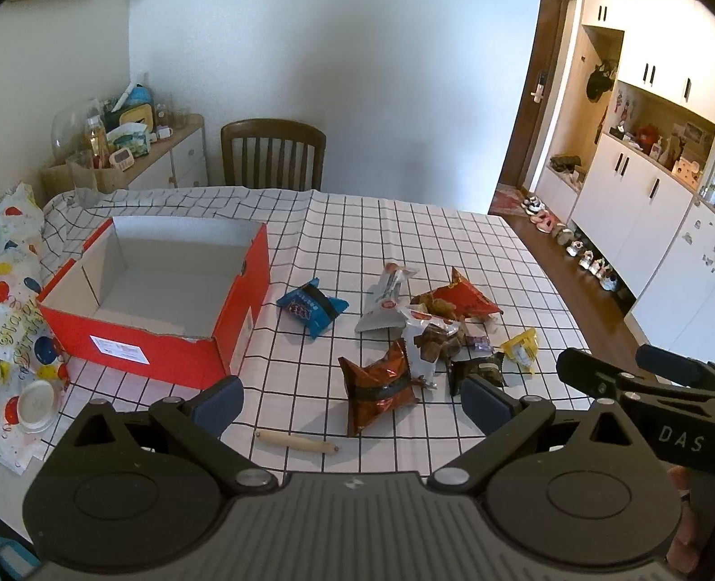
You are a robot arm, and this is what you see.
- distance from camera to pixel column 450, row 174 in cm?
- About 136.2 cm
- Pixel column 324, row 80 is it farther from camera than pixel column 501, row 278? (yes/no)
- Yes
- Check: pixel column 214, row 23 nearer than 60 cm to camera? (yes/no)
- No
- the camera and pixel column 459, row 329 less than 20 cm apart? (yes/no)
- No
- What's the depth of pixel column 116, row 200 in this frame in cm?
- About 66.1 cm
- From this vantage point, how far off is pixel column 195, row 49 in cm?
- About 94.5 cm
